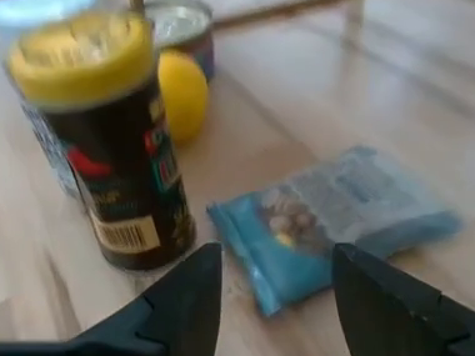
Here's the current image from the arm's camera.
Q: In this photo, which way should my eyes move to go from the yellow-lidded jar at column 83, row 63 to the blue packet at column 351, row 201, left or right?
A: Right.
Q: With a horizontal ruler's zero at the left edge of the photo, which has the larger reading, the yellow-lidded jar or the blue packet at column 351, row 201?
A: The blue packet.
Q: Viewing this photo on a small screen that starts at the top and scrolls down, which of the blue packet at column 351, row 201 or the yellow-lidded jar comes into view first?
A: The yellow-lidded jar.
